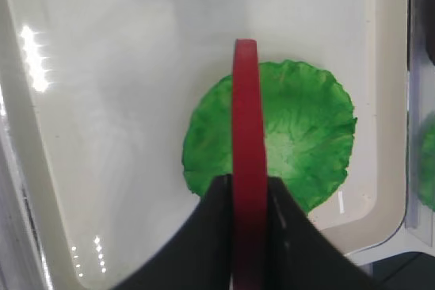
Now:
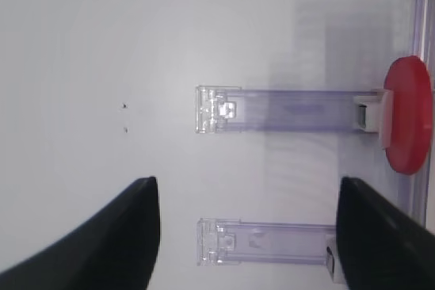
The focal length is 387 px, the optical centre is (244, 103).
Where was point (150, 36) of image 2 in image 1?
out of view
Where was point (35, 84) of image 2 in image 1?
out of view
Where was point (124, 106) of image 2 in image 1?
out of view
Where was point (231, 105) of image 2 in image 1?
out of view
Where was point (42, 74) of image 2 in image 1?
out of view
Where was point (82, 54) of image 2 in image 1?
out of view
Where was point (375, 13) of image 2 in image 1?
out of view
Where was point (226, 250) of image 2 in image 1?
out of view
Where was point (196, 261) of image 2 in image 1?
out of view
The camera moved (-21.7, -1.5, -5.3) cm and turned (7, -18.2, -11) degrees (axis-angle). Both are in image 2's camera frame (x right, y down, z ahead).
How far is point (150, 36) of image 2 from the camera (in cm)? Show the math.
In image 1: out of view, so can't triangulate
Estimated depth ≈ 31.5 cm
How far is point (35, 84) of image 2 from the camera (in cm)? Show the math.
In image 1: out of view, so can't triangulate
Estimated depth ≈ 32.7 cm
